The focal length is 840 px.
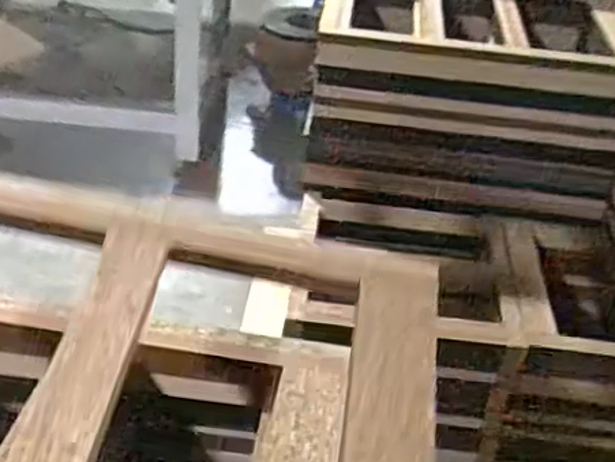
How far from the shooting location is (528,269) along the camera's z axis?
144.6 centimetres

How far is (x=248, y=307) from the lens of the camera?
225.9cm

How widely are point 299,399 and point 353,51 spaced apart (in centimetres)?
101.7

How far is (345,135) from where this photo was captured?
5.120ft

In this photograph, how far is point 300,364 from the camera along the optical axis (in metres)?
0.638

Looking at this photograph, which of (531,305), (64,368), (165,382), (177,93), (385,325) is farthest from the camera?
(177,93)

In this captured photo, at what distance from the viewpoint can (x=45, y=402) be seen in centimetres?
44.7

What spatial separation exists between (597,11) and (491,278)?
1.886 feet

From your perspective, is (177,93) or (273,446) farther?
(177,93)

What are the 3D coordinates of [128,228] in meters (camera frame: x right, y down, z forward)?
(-0.115, -0.002, 0.544)

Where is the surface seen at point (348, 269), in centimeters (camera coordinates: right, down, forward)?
(2.7, 2.5, 55.8)

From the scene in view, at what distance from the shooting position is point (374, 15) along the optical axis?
1676 mm

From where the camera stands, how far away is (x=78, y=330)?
480mm

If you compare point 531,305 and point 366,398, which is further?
point 531,305

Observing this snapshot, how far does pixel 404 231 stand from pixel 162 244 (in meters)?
1.021

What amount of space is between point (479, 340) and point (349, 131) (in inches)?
18.22

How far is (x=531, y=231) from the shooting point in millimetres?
1506

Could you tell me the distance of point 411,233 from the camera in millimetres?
1528

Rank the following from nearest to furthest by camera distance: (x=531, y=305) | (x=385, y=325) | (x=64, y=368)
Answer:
(x=64, y=368) → (x=385, y=325) → (x=531, y=305)

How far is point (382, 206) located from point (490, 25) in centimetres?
40.9

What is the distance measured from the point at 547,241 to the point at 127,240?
110.5 cm

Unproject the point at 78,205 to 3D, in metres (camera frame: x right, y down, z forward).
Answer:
(-0.153, -0.017, 0.563)

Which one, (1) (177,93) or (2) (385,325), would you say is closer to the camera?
(2) (385,325)
